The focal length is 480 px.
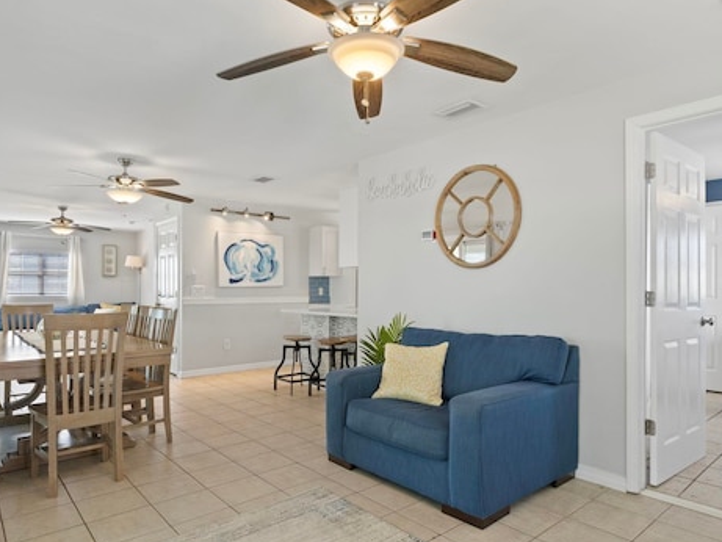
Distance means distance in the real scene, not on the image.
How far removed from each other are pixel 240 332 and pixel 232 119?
13.5 ft

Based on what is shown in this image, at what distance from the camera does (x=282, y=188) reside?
6162 mm

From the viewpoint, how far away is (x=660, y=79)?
2.77m

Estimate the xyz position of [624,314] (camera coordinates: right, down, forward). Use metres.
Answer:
(1.57, 0.26, 2.84)

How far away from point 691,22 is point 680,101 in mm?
504

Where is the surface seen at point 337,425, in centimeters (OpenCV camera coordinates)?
(-16, 104, 320)

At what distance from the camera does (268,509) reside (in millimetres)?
2596

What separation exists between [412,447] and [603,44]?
234 cm

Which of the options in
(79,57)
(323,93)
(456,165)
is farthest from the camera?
(456,165)

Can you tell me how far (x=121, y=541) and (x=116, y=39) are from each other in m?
2.46

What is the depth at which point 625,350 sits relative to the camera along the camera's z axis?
282 centimetres

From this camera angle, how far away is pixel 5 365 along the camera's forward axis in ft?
9.22

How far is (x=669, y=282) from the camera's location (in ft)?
9.80

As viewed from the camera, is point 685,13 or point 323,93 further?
point 323,93

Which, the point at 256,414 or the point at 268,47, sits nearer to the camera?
the point at 268,47

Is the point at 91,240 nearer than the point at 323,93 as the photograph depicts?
No

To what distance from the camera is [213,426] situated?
13.8ft

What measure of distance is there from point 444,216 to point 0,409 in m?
3.31

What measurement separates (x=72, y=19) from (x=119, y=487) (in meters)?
2.56

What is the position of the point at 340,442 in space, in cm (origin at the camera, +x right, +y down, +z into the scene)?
(-14, 116, 319)

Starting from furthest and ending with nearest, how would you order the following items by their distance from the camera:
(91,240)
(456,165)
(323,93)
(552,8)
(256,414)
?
(91,240) > (256,414) > (456,165) > (323,93) > (552,8)

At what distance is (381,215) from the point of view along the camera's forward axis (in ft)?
14.8

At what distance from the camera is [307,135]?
4.03m
